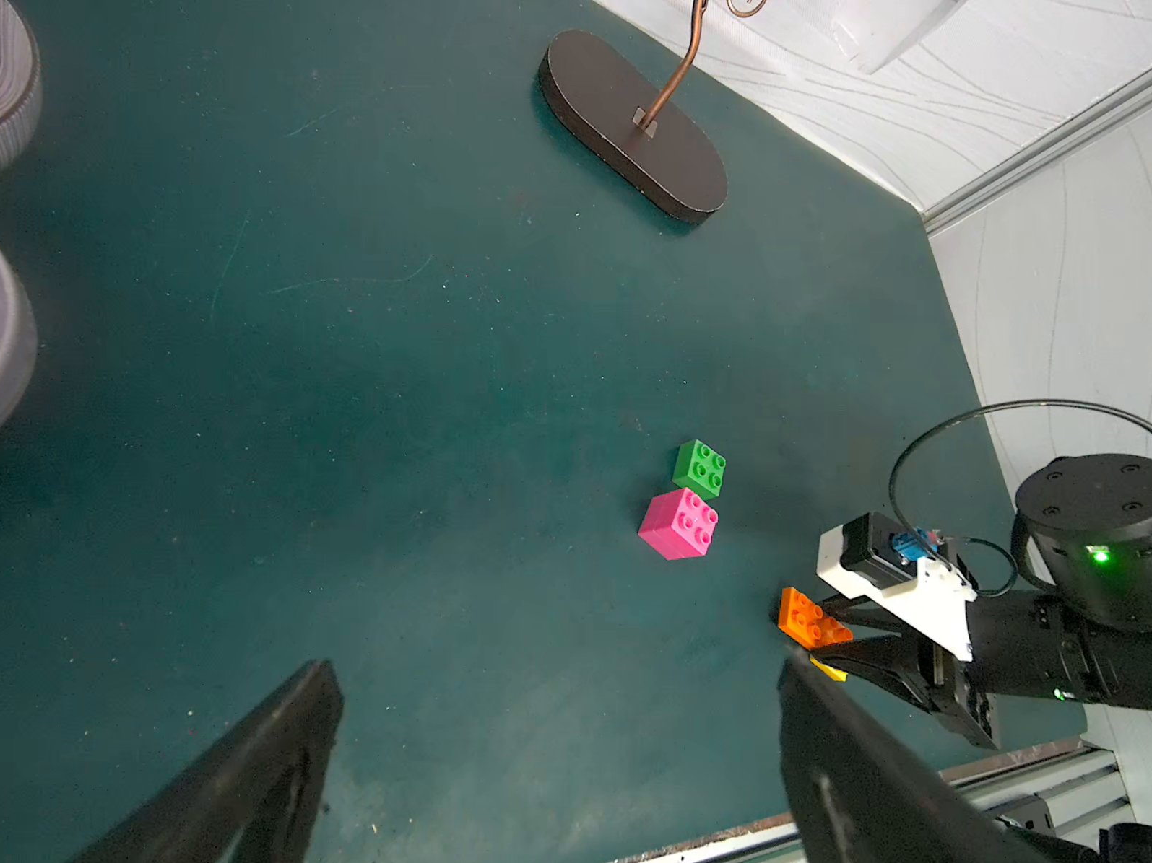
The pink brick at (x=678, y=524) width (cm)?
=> 4.5
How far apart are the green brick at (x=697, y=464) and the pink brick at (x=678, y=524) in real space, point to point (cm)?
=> 6.2
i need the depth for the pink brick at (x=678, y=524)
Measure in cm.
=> 31.6
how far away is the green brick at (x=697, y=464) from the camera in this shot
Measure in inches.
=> 14.3
